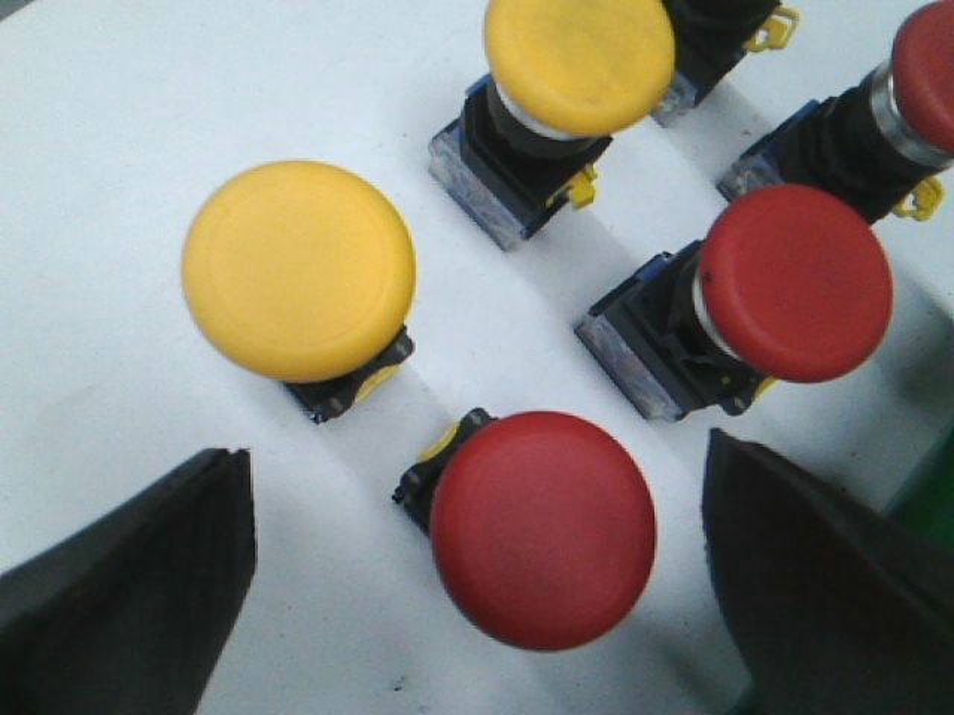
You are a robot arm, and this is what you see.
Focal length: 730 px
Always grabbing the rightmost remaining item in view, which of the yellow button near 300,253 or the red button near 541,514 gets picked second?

the yellow button

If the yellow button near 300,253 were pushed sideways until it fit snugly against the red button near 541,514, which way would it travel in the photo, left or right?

right

